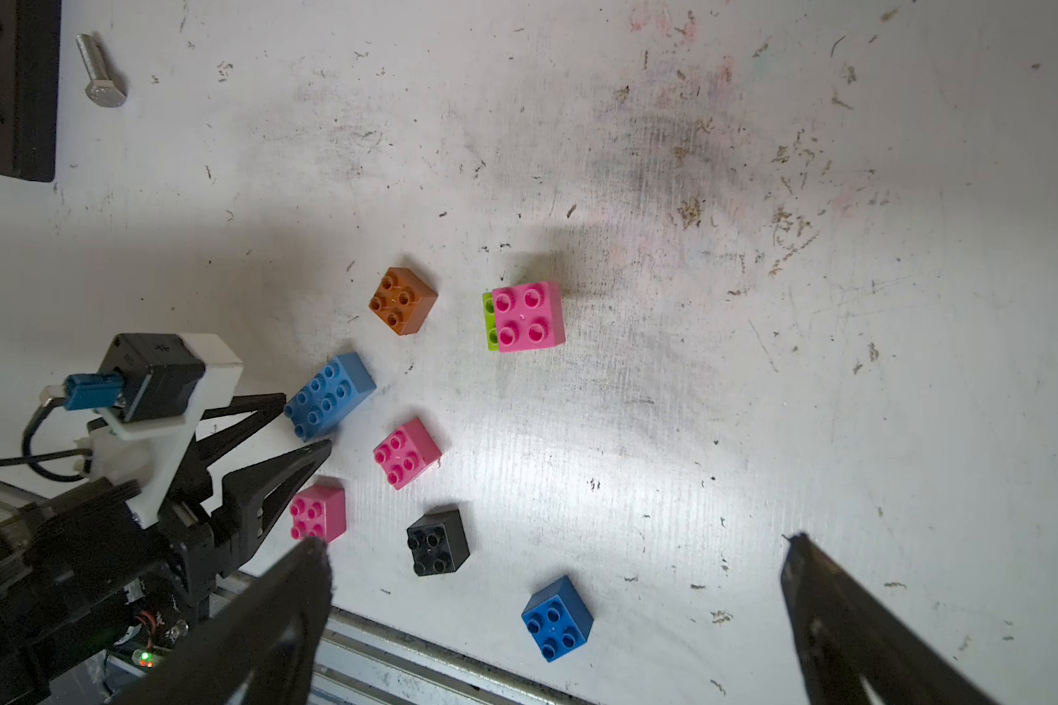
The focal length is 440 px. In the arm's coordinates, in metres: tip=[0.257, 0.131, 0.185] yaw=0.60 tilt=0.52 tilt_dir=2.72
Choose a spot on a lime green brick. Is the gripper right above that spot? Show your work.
Lime green brick: pixel (489, 322)
Where the gripper would land: (645, 399)
Error right in the image ~ -0.083 m
Error up in the image ~ 0.043 m
Image right, in the arm's axes = (cos(yaw), sin(yaw)) = (cos(0.60), sin(0.60)) = (0.825, 0.565)
Image up, in the arm's axes = (-sin(yaw), cos(yaw)) = (-0.565, 0.825)
Move = error right * image right + error up * image up = -0.083 * (0.825, 0.565) + 0.043 * (-0.565, 0.825) = (-0.093, -0.011) m
New position = tip + move = (0.257, 0.131) + (-0.093, -0.011) = (0.164, 0.120) m
Distance to move = sqrt((-0.093)**2 + (-0.011)**2) = 0.094 m
Lined up (within 0.02 m)? 0.094 >= 0.02, so no
